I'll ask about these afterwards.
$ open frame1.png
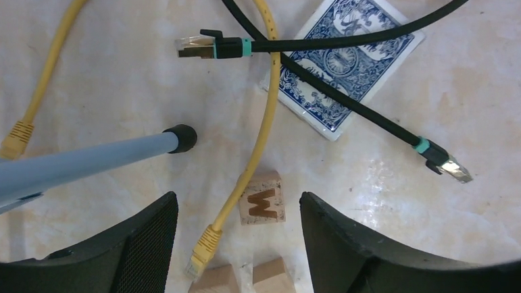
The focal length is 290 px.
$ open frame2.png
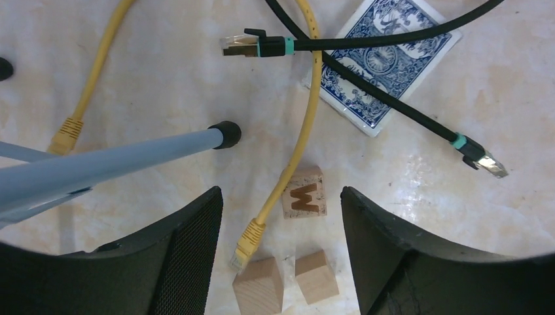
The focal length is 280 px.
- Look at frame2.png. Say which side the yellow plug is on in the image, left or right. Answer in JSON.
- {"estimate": "left"}
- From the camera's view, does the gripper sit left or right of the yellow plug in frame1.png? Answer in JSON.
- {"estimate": "right"}
